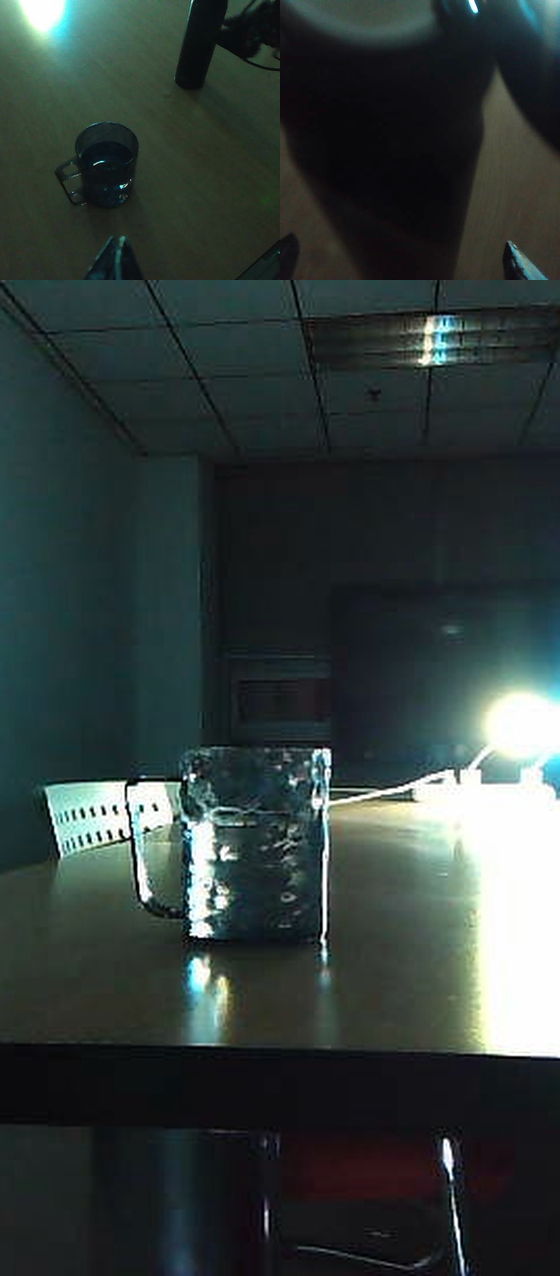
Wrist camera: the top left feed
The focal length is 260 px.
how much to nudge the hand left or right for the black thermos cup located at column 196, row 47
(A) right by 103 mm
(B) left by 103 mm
(A)
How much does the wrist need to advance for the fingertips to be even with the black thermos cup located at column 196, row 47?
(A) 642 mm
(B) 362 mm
(B)
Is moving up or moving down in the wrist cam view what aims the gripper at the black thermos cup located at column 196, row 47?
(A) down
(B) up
(B)
